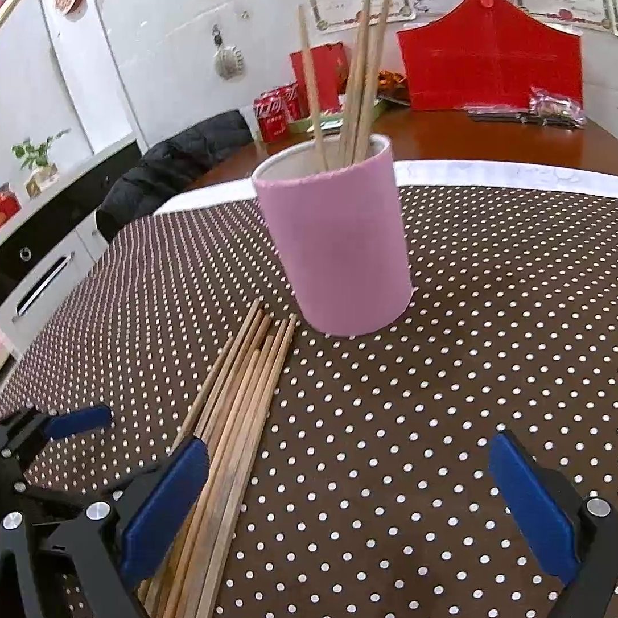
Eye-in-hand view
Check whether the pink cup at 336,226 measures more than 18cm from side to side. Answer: No
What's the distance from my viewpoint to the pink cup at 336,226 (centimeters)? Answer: 17.3cm, roughly.
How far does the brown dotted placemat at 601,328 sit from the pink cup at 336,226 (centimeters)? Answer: approx 17.7cm
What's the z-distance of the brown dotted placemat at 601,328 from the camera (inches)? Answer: Approximately 7.2in.
